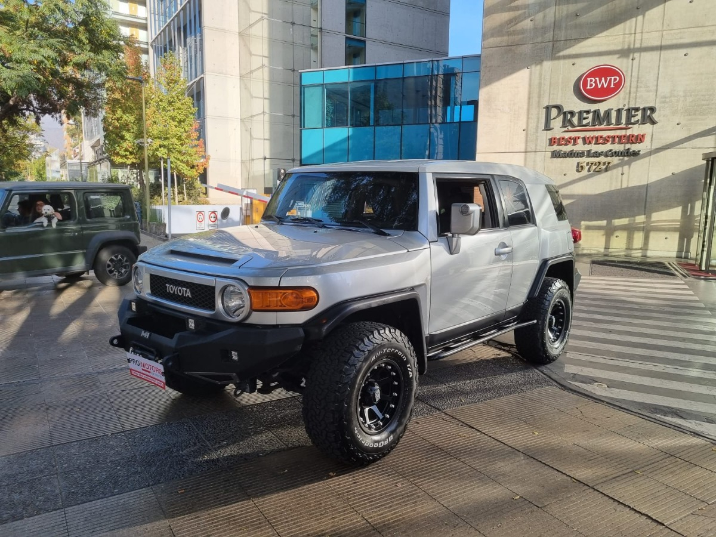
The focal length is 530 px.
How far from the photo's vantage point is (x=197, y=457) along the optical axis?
3.62 meters

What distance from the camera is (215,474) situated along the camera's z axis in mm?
3402

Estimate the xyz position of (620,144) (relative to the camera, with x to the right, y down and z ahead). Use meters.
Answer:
(8.05, -3.82, 16.16)

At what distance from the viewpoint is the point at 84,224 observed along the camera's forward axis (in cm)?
923

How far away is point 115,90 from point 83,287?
35.3 ft

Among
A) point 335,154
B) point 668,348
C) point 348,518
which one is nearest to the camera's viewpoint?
point 348,518

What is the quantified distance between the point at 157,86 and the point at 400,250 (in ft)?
106

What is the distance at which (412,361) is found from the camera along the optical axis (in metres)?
3.58

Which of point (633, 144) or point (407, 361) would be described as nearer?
point (407, 361)

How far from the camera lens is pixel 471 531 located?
283 cm

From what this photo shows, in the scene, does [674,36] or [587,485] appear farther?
[674,36]

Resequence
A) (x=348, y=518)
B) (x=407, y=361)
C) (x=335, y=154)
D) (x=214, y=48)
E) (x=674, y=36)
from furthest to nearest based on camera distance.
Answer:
(x=214, y=48) → (x=335, y=154) → (x=674, y=36) → (x=407, y=361) → (x=348, y=518)

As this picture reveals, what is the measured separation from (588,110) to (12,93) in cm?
1644

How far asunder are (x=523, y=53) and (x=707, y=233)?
26.1ft

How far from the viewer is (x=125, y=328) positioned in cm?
375

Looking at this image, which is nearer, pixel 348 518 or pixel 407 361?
pixel 348 518

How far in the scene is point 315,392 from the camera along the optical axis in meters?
3.19

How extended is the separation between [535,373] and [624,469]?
196 cm

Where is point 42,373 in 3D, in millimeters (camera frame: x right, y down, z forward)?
(-3143, 1048, 5238)

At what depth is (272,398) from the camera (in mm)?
4691

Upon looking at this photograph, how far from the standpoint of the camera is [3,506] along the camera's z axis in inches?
119

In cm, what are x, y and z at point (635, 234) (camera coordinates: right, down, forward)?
(849, -103, 1612)

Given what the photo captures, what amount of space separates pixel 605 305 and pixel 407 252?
6.93 meters
